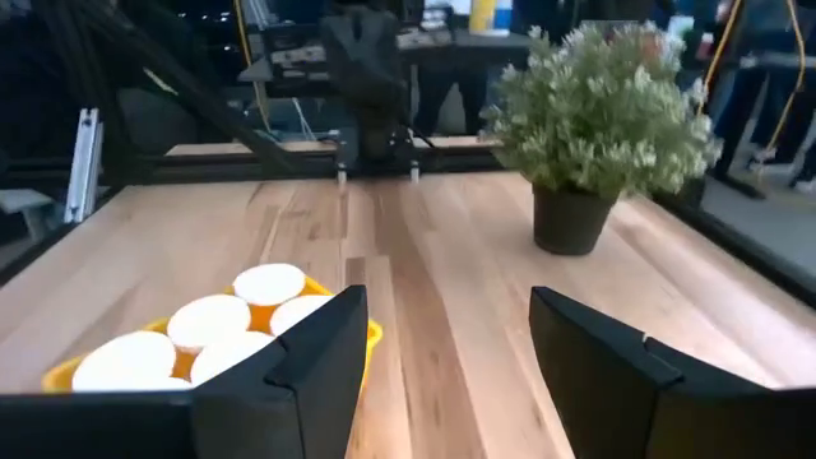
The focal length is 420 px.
To spot the basket at column 58, row 378 near the end of an edge-to-edge sweep of the photo, should the sweep begin at the left or right edge?
Right.
Is the basket at column 58, row 378 closer to the image's left edge than to its right edge?
Yes.
To get the white cap at column 213, row 318 out of the picture by the longest sideways route, do I slide it left or right?
Right.
